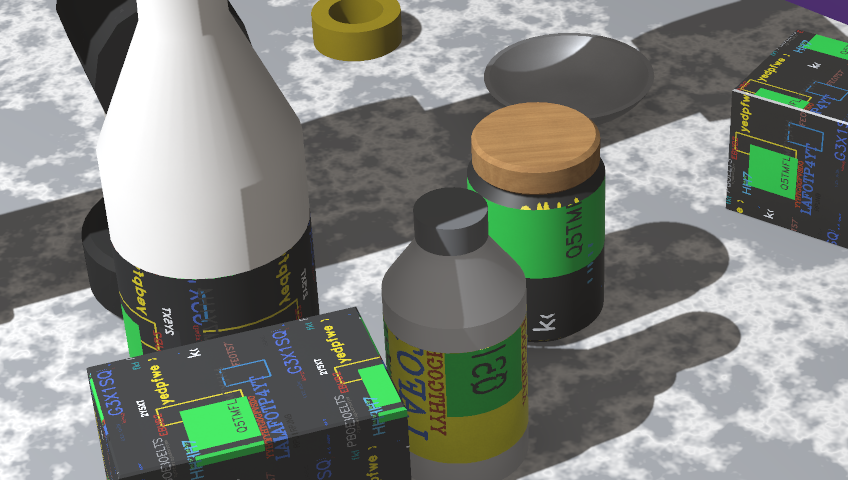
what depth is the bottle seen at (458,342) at Approx. 0.80m.
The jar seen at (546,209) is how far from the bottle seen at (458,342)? Approx. 0.10m.
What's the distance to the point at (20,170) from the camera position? Approx. 1.06m.
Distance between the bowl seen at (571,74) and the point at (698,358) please Approx. 0.25m.
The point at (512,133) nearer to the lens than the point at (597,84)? Yes.
